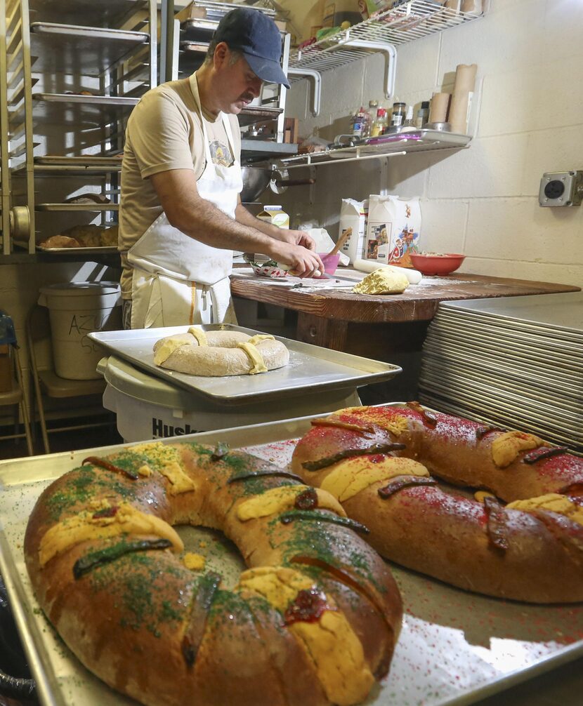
Measured end to end, the bucket lid seen at (81, 288) is approximately 1.0 feet.
The white flour bag seen at (392, 229) is approximately 0.6 feet in width.
Comparing the navy baseball cap and the white plastic bucket seen at (193, 410), the smaller distance from the camera belongs to the white plastic bucket.
The longest side of the unbaked bread ring seen at (219, 353) is approximately 1.0 feet.
Of the bucket lid seen at (81, 288) and the unbaked bread ring seen at (219, 353), the shallower in depth is the unbaked bread ring.
